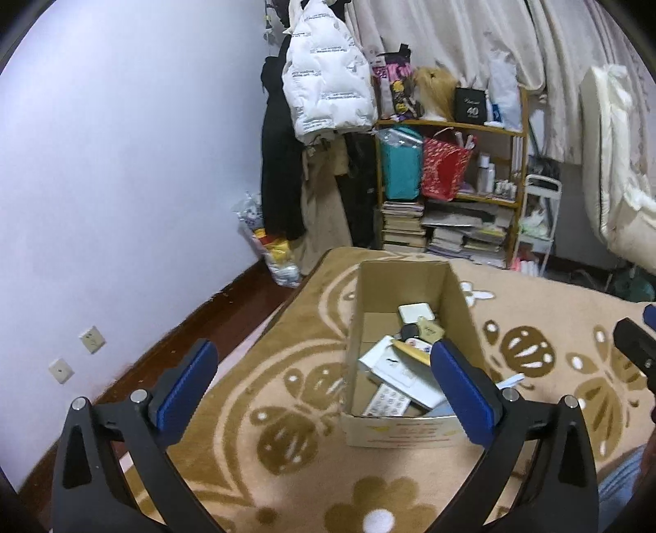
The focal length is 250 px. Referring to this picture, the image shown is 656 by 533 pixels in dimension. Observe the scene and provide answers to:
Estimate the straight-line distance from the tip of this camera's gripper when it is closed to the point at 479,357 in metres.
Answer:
0.196

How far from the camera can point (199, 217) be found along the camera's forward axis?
0.989 metres

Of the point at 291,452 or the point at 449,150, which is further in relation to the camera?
the point at 449,150

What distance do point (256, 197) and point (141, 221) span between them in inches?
22.01

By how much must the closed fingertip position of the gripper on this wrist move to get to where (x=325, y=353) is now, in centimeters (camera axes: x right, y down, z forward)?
(0.3, 10.3, 26.2)

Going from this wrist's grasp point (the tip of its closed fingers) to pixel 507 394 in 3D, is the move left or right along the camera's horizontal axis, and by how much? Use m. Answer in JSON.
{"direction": "right", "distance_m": 0.062}

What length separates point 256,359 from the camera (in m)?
0.395

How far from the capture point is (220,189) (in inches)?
41.10

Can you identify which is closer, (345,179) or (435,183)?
(435,183)

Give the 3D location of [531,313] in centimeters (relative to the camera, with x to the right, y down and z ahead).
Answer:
(41.0, 8.9, 36.9)

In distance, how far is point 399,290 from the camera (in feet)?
1.322

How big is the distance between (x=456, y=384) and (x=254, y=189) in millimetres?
1286

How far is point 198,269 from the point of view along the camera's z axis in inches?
41.16

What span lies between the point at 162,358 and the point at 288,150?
1054 millimetres

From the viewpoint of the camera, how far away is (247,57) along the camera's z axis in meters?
0.907

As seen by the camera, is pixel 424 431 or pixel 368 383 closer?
pixel 424 431

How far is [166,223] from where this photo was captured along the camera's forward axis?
0.857m

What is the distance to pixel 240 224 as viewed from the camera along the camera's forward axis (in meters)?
1.201

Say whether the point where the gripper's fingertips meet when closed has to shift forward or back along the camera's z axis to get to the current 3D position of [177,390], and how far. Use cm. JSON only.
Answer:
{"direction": "back", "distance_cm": 6.3}

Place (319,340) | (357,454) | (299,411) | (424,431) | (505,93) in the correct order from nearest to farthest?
(424,431), (357,454), (299,411), (319,340), (505,93)

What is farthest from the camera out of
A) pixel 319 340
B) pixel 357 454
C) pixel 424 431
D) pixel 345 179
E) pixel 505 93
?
pixel 345 179

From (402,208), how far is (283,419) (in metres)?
1.029

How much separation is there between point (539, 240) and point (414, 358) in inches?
42.52

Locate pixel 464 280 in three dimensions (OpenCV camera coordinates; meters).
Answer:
(0.306, 0.028, 0.494)

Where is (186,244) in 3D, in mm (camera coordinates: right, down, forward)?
(-586, -97, 962)

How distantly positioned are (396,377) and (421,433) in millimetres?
84

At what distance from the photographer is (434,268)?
366mm
